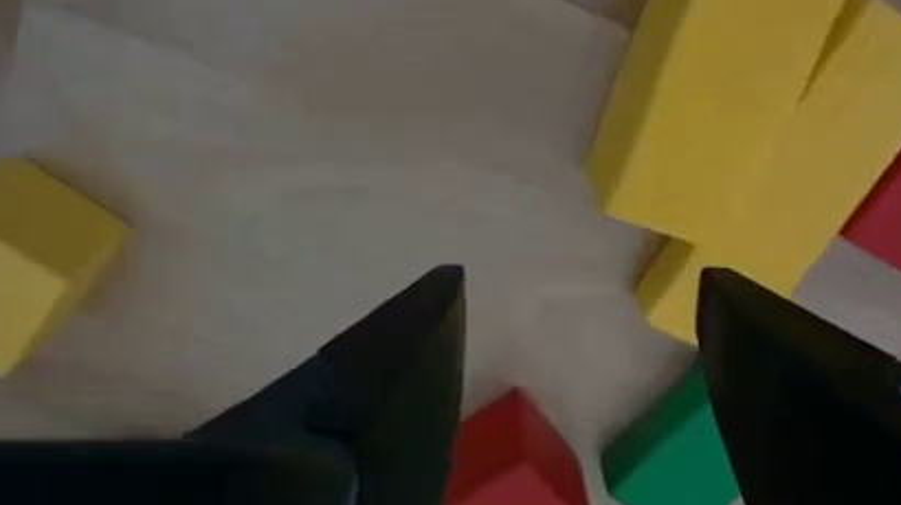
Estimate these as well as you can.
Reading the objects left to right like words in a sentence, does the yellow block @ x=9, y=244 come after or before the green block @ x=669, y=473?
before
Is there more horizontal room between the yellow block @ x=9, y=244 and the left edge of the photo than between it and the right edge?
no
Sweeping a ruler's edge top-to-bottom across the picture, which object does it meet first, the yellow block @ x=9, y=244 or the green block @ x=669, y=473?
the yellow block
